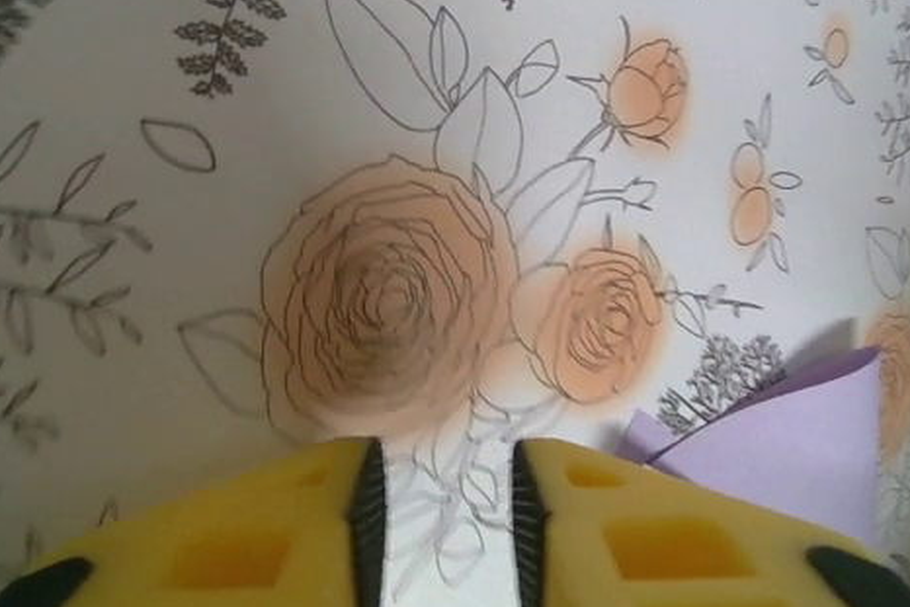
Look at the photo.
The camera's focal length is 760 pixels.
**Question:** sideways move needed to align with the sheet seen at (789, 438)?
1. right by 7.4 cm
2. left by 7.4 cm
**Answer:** 1.

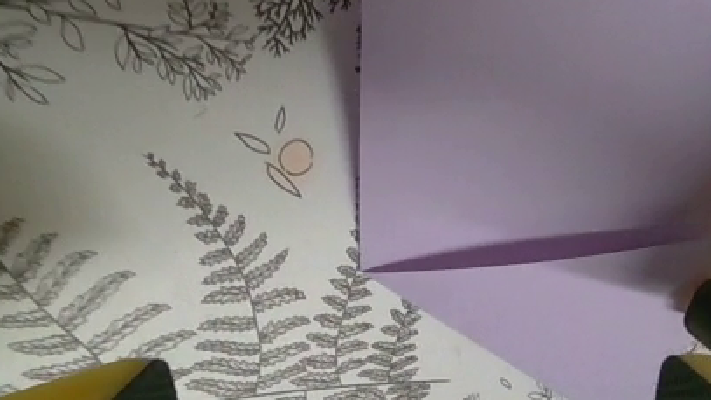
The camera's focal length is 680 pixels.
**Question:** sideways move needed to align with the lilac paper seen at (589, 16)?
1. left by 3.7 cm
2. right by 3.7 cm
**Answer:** 2.

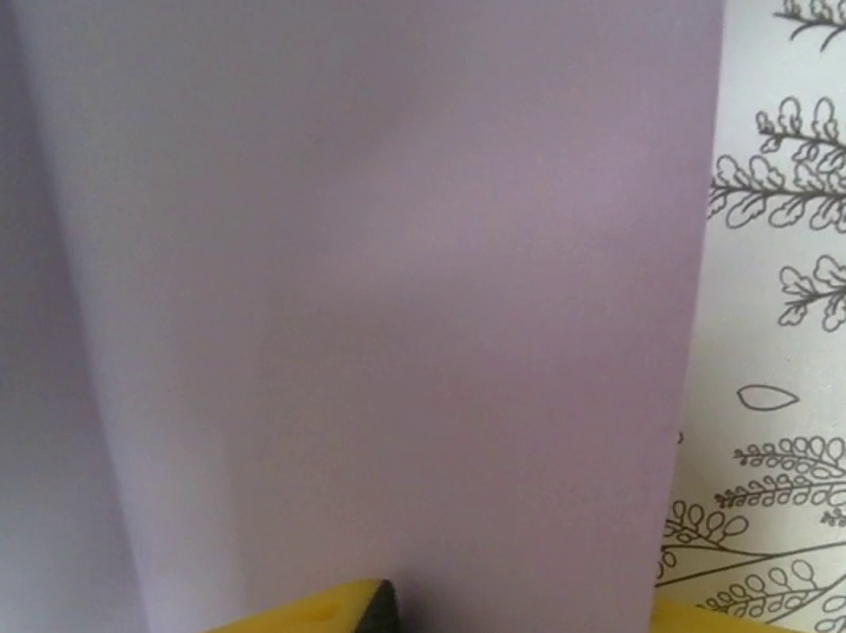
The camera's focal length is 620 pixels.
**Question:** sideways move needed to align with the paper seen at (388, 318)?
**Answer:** Left by 1.5 cm.

